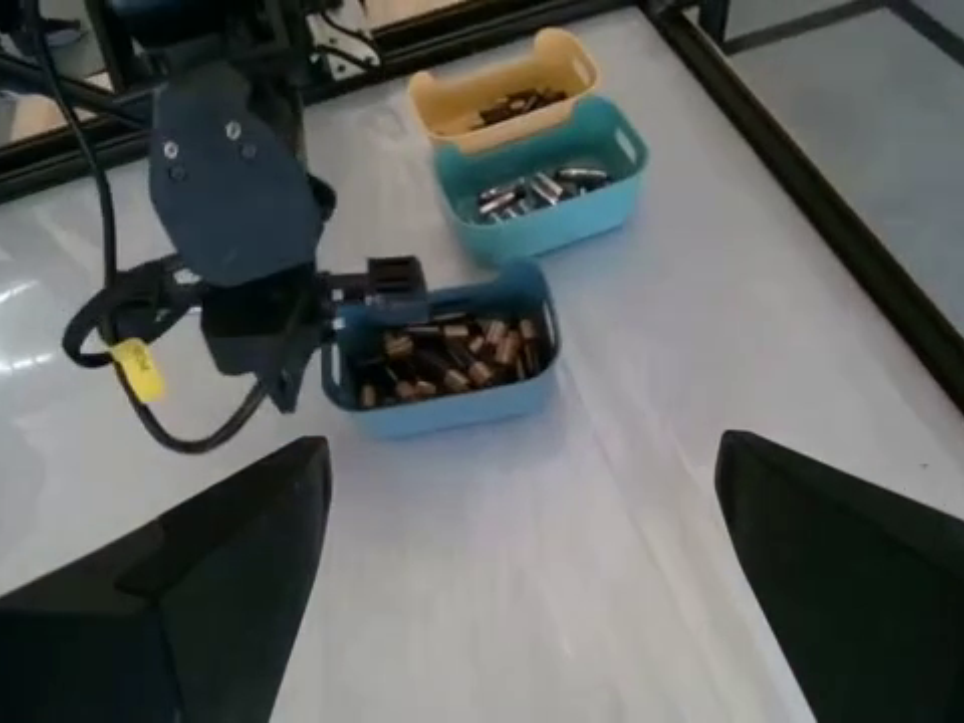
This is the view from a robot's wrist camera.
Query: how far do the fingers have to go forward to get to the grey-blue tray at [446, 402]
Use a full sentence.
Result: Depth-wise, along the approach, the grey-blue tray at [446, 402] lies in front of the fingers by 27.9 centimeters.
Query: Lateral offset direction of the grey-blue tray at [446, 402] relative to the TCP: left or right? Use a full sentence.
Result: The grey-blue tray at [446, 402] lies to the gripper's left.
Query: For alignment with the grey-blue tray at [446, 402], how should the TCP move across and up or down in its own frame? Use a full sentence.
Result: To center the grey-blue tray at [446, 402] on the tool axis, the gripper moves 2.0 centimeters to the left and 11.3 centimeters down.
